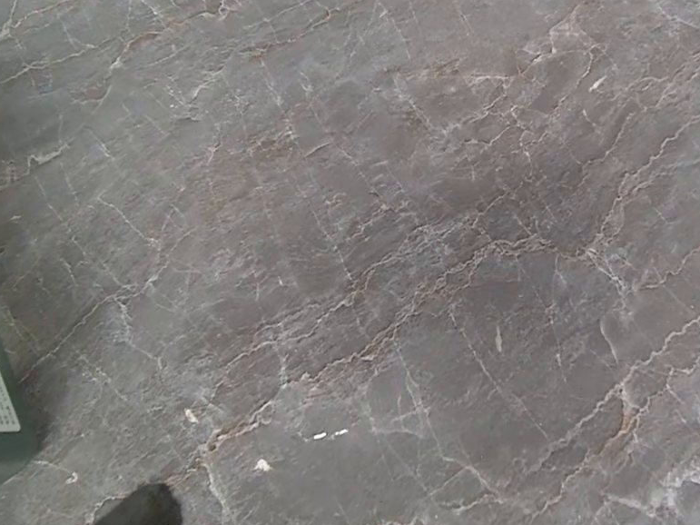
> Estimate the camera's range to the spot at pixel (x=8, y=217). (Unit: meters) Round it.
Close to 0.26 m.
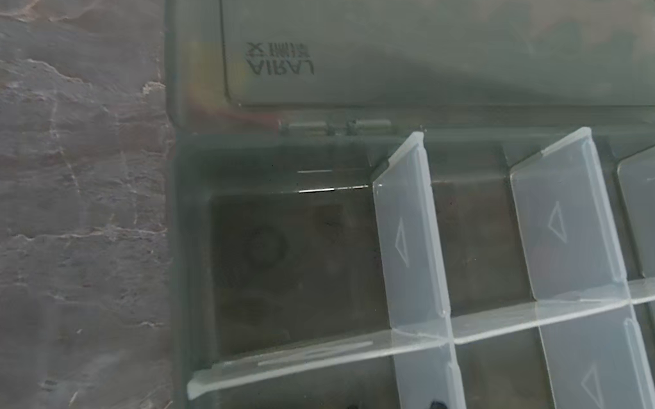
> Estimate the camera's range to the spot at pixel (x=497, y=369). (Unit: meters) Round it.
Close to 0.18 m.
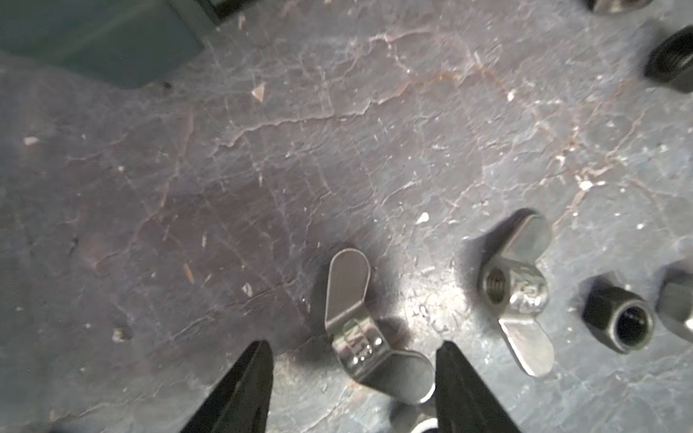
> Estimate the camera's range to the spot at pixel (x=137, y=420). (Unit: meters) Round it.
Close to 0.12 m.
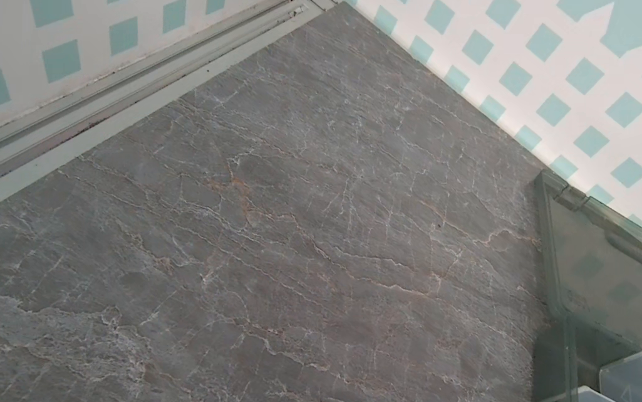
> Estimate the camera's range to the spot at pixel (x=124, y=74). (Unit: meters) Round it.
Close to 0.43 m.
